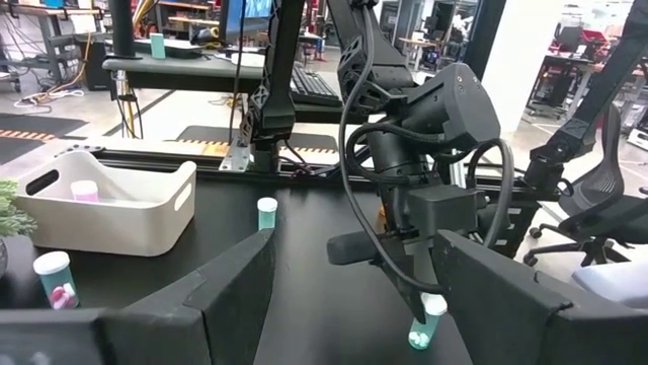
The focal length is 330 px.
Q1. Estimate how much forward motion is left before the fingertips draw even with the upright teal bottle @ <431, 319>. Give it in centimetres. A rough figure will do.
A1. 16 cm

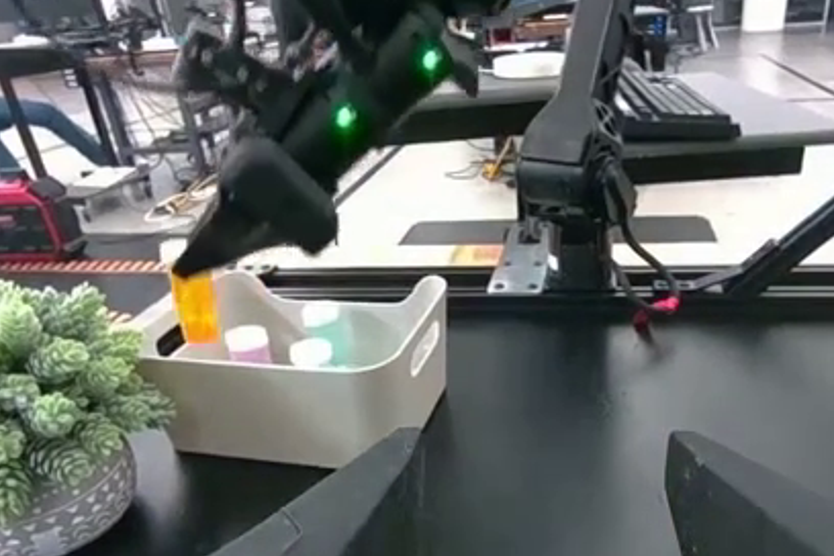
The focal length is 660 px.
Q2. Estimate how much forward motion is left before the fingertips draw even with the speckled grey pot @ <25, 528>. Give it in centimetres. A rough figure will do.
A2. 19 cm

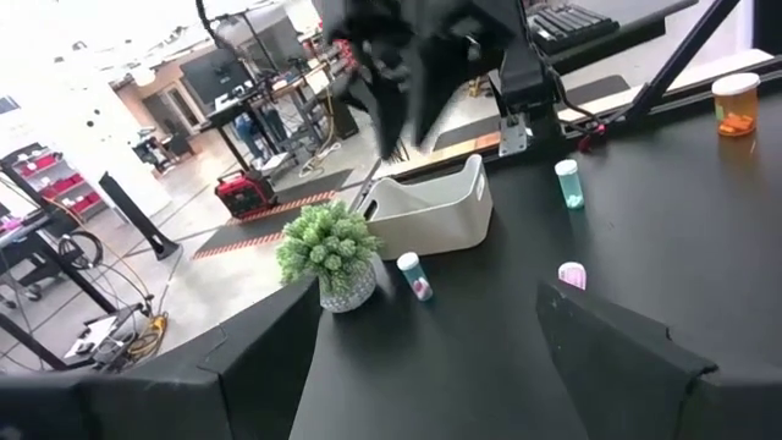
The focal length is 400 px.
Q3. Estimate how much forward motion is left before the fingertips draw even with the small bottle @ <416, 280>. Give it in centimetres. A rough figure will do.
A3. 34 cm

